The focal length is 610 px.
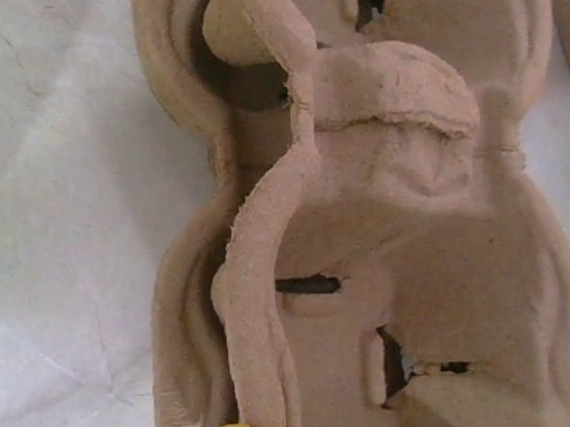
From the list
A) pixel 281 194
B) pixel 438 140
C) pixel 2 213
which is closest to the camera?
pixel 281 194

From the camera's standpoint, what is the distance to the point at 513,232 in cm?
12.7

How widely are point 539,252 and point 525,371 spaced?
2.4 cm

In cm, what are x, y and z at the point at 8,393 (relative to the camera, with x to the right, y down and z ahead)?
(-8.4, 5.5, 18.0)

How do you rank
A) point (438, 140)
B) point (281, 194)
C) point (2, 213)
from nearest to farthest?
1. point (281, 194)
2. point (438, 140)
3. point (2, 213)

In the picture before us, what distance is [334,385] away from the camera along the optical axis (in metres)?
0.135

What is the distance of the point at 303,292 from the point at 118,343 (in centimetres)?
8.0

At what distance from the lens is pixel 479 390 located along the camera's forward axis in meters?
0.129

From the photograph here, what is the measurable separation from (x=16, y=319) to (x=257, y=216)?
12.1 centimetres

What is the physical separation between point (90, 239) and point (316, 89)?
0.109 meters

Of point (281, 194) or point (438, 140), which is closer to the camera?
point (281, 194)

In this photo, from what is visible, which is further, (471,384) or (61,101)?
(61,101)

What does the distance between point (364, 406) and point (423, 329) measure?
0.022m

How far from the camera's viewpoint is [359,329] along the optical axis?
14.0cm

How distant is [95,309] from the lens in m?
0.188

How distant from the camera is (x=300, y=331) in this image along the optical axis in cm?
13.5

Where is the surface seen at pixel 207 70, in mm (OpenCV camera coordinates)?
(-19, -34, 146)

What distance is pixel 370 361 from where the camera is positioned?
139 millimetres

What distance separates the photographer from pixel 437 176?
0.123m

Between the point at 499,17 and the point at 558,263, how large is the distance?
52 millimetres

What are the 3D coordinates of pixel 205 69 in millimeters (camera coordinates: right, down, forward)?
(-19, -34, 146)

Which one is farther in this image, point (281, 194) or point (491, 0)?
point (491, 0)

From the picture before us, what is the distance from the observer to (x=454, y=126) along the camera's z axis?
0.121 meters
